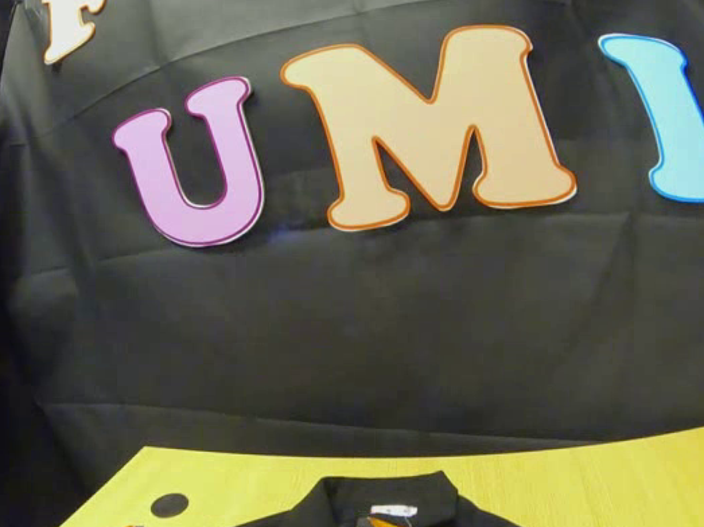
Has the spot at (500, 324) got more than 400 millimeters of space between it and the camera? yes
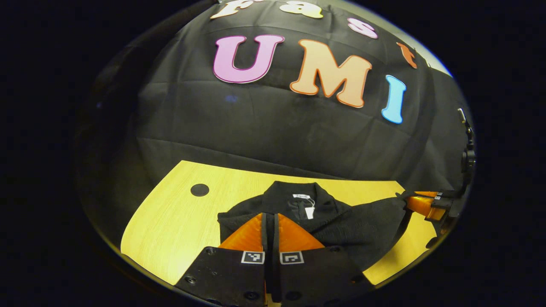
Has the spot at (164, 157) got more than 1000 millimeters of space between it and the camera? no
